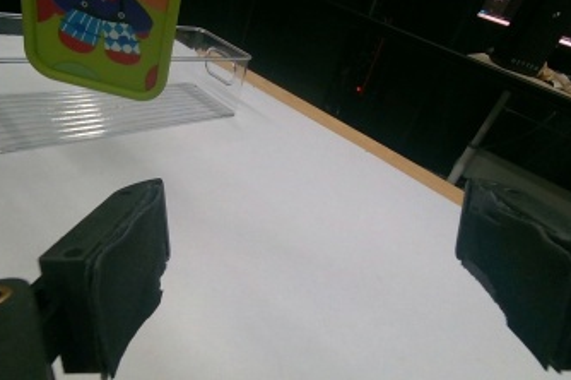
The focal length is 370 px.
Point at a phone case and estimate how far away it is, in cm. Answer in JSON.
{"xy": [100, 12], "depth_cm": 19.4}
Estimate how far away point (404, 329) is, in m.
0.248
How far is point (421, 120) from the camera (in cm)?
174.2
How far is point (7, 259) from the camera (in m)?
0.207
